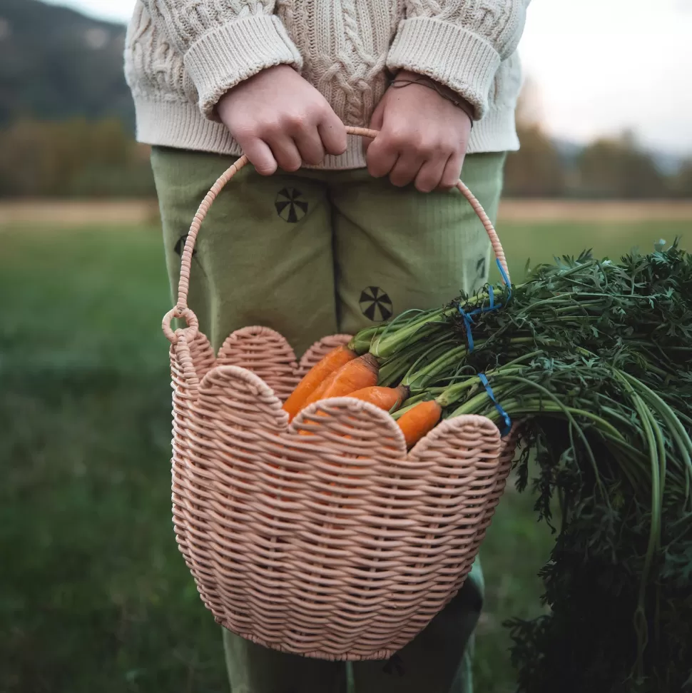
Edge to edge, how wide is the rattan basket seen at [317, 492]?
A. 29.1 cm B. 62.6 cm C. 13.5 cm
A.
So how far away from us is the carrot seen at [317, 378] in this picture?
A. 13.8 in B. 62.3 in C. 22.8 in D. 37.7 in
D.
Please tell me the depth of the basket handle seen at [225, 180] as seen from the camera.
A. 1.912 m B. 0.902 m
B.
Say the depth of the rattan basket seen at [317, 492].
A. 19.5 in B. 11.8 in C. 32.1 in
C.
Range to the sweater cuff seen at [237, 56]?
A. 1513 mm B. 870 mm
B.
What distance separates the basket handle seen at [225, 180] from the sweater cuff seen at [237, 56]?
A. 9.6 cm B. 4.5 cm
A.
